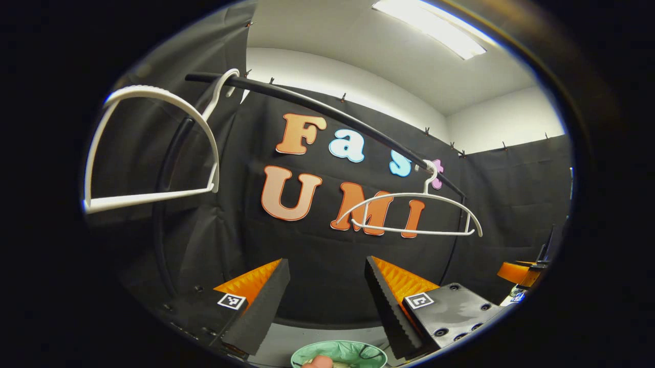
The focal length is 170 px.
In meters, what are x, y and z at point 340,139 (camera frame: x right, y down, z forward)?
(0.078, -0.328, 0.966)

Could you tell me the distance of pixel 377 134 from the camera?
10.26 inches

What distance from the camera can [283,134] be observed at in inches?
37.27

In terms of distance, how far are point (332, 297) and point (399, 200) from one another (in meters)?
0.802

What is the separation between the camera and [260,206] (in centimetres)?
85.3

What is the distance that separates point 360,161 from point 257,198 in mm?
650

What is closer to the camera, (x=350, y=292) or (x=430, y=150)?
(x=350, y=292)

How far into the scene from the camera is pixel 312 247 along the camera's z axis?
0.838m

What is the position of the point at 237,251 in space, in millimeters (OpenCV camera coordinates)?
(-523, 431, 777)

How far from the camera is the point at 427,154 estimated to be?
109.4 cm

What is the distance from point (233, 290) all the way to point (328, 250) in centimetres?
83.7

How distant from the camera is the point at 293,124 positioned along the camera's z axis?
958mm

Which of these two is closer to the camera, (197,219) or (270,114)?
(197,219)

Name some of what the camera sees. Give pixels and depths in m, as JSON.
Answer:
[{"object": "rail", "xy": [327, 109], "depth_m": 0.219}]

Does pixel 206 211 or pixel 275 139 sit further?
pixel 275 139

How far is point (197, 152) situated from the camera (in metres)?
0.596

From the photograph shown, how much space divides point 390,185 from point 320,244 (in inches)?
22.10

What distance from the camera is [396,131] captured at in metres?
1.059
